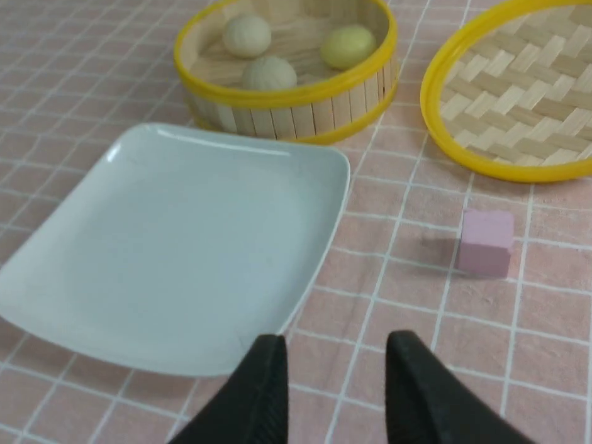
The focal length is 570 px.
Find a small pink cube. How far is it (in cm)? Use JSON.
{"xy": [487, 232], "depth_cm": 40.0}
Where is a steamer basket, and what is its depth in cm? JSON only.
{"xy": [316, 112], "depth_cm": 51.6}
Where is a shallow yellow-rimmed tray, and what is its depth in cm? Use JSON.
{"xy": [560, 84], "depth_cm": 51.9}
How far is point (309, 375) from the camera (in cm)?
38.0
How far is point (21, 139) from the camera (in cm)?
61.9
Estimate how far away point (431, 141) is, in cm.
52.9
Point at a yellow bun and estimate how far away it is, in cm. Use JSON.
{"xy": [350, 42], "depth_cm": 55.5}
